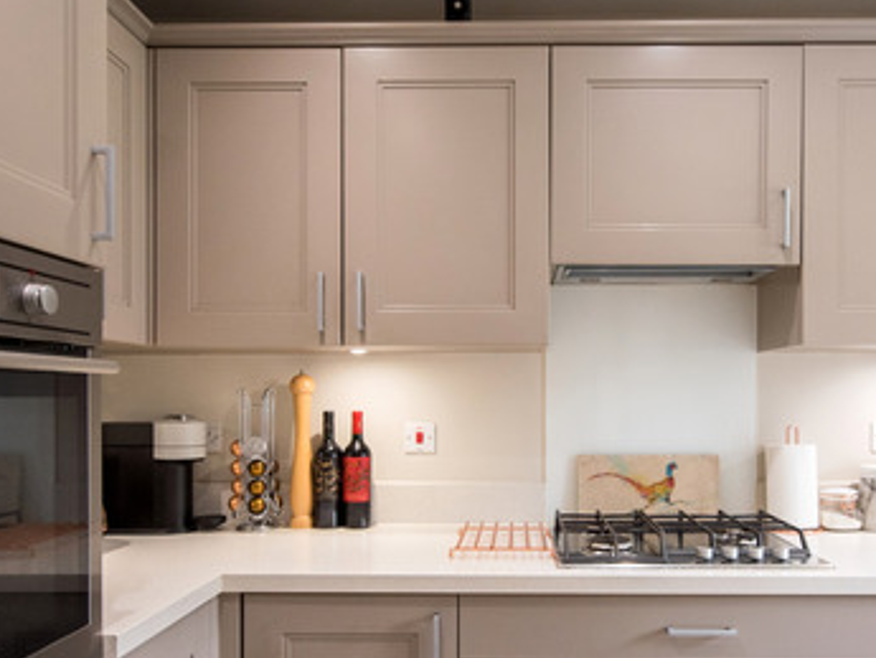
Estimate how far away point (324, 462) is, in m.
2.40
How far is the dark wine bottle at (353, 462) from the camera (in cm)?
240.0
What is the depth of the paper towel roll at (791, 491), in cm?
236.1
